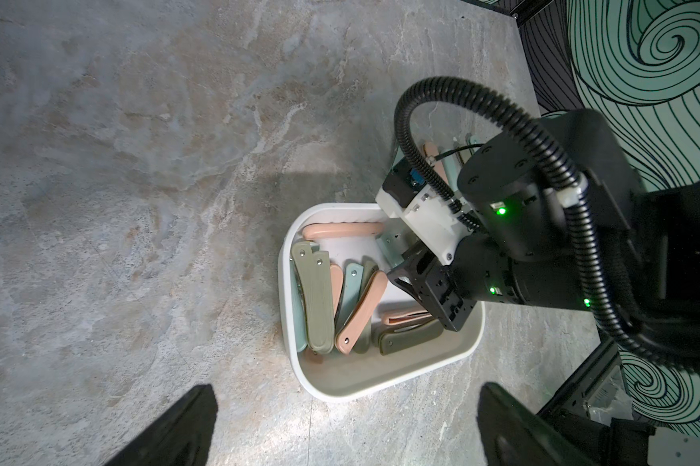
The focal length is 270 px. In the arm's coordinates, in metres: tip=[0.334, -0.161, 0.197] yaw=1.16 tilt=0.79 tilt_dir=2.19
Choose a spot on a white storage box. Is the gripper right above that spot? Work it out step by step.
White storage box: at (380, 385)
Spot straight below the gripper: (255, 334)
Offset right in the picture ≈ 0.105 m
Offset up in the picture ≈ -0.044 m
Picture right, in the arm's axes = (cos(yaw), sin(yaw)) = (cos(1.16), sin(1.16)) = (0.399, 0.917)
Picture up, in the arm's axes = (-sin(yaw), cos(yaw)) = (-0.917, 0.399)
Move = offset right · picture right + offset up · picture up = 0.105 · (0.399, 0.917) + (-0.044) · (-0.917, 0.399) = (0.082, 0.079) m
Goal = tip + move = (0.334, -0.161) + (0.082, 0.079) = (0.416, -0.082) m
Distance to move = √(0.082² + 0.079²) = 0.114 m
Lined up (within 0.02 m)? 0.114 ≥ 0.02, so no
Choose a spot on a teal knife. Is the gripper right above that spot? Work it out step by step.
Teal knife: at (450, 165)
Spot straight below the gripper: (255, 334)
Offset right in the picture ≈ 0.281 m
Offset up in the picture ≈ 0.221 m
Picture right, in the arm's axes = (cos(yaw), sin(yaw)) = (cos(1.16), sin(1.16)) = (0.399, 0.917)
Picture up, in the arm's axes = (-sin(yaw), cos(yaw)) = (-0.917, 0.399)
Move = offset right · picture right + offset up · picture up = 0.281 · (0.399, 0.917) + 0.221 · (-0.917, 0.399) = (-0.091, 0.346) m
Goal = tip + move = (0.334, -0.161) + (-0.091, 0.346) = (0.243, 0.185) m
Distance to move = √((-0.091)² + 0.346²) = 0.358 m
Lined up (within 0.02 m)? 0.358 ≥ 0.02, so no
